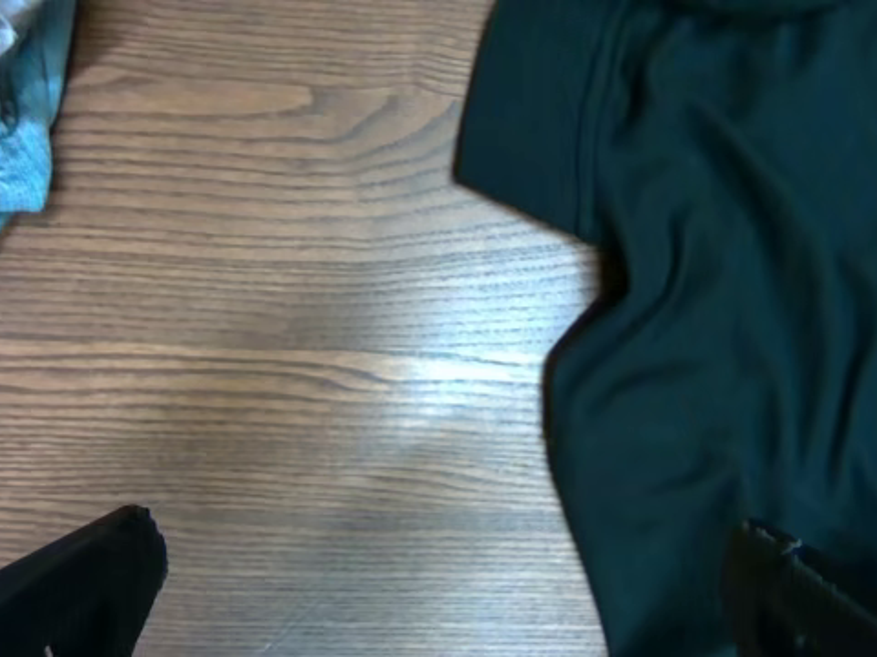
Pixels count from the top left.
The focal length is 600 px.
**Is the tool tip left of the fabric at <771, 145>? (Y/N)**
Y

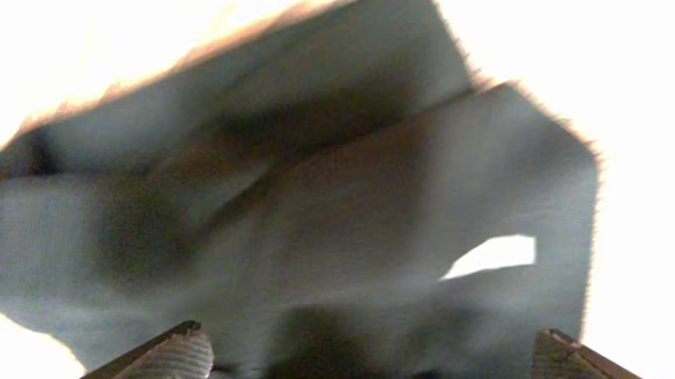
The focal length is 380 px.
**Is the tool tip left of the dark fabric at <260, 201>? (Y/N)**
N

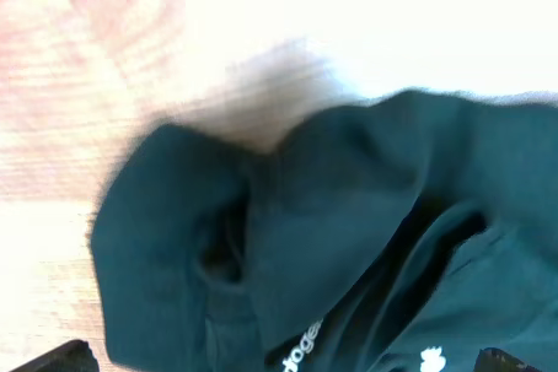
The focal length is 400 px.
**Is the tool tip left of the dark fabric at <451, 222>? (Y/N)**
Y

